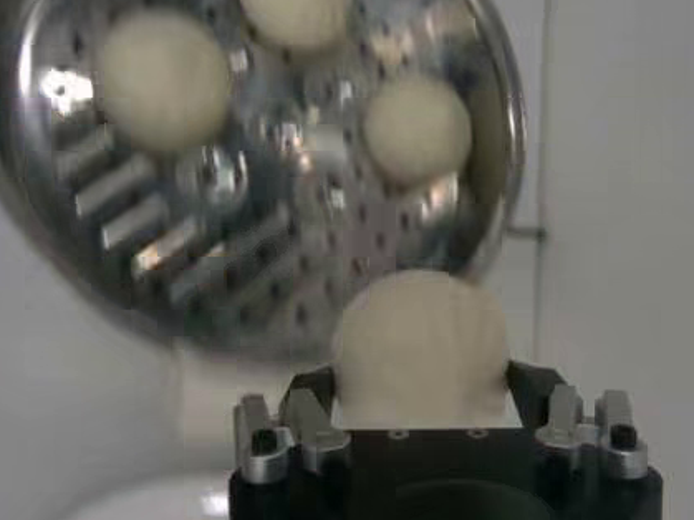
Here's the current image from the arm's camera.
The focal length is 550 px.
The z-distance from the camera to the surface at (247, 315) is 35 cm.
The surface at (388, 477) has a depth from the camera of 15 cm.
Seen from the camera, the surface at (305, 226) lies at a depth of 37 cm.
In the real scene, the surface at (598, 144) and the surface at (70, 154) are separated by 48 cm, point to point.
